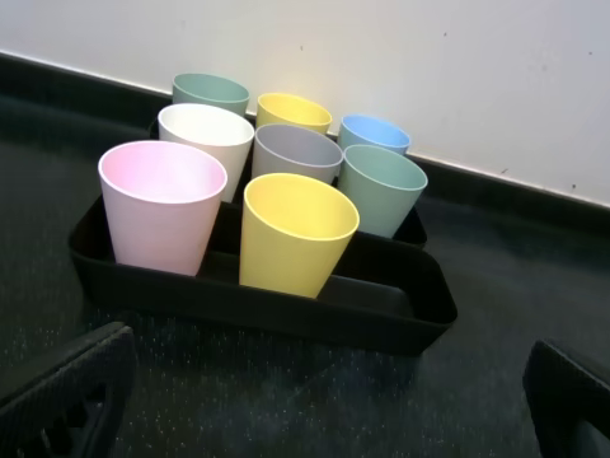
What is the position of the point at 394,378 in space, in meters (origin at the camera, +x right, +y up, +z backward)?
(0.068, -0.113, -0.310)

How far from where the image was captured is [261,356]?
0.967 ft

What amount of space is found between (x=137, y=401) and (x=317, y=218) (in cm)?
17.6

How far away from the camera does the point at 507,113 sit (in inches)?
23.00

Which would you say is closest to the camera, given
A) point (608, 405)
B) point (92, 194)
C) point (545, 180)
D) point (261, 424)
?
point (608, 405)

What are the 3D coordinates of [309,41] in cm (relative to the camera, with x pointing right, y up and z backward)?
(0.6, 24.4, -53.4)

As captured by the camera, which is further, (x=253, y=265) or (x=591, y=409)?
(x=253, y=265)

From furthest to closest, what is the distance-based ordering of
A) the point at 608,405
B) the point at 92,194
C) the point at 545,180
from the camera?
the point at 545,180 > the point at 92,194 > the point at 608,405

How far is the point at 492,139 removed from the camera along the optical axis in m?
0.604

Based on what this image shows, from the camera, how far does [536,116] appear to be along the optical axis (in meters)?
0.586

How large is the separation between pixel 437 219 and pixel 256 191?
1.114 feet

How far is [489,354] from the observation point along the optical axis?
362 millimetres

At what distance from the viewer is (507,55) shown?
542 millimetres

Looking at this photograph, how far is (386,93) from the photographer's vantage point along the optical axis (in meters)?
0.570

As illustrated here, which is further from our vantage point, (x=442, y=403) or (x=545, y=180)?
(x=545, y=180)

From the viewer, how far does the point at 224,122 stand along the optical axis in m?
0.387

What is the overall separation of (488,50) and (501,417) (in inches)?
17.93

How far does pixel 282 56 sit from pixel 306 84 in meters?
0.048

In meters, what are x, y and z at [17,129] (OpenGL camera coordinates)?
(-0.325, 0.113, -0.465)

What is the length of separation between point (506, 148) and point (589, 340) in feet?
1.002

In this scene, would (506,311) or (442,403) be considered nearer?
(442,403)

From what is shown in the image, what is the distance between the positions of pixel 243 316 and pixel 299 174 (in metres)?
0.114

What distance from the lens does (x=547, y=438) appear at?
0.268 ft
